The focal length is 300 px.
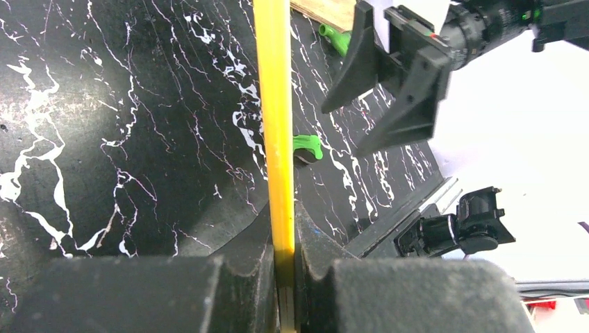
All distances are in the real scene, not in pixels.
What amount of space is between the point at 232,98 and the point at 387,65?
0.18 meters

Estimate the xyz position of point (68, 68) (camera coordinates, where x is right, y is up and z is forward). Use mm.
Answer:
(-189, 87, 254)

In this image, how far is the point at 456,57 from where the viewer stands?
28.6 centimetres

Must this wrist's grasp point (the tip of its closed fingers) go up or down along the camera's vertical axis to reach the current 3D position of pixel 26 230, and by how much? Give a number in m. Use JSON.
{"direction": "down", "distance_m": 0.025}

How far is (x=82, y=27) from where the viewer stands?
273mm

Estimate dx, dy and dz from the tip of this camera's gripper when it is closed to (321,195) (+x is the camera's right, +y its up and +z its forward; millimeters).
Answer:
(48, -19, 269)

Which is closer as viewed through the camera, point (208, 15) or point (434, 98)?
point (434, 98)

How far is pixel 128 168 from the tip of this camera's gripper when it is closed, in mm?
179

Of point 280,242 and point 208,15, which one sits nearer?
point 280,242

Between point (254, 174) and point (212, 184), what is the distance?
5.7cm

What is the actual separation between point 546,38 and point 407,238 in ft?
1.16

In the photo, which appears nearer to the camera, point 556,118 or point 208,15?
point 208,15

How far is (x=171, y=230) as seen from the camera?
0.27m

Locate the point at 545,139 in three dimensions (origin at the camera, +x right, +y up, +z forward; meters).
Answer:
(0.549, 0.065, 0.635)

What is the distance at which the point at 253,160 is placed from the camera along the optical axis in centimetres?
35.7

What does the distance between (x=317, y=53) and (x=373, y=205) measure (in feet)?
0.92

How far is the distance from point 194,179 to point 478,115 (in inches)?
27.13

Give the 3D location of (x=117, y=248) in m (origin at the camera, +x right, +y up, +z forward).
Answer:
(-0.137, -0.063, 0.237)

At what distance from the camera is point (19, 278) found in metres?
0.20

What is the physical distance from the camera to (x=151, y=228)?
0.850 feet

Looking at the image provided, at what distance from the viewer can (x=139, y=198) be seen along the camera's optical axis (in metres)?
0.26

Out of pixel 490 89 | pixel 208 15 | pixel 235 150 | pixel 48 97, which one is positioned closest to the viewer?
pixel 48 97

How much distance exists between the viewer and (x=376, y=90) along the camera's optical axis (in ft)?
2.10

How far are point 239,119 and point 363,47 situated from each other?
0.531 ft

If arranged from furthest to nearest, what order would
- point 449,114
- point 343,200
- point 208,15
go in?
1. point 449,114
2. point 343,200
3. point 208,15

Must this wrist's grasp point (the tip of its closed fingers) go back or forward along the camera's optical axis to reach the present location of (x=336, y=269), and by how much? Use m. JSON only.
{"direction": "back", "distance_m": 0.116}

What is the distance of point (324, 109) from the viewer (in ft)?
1.18
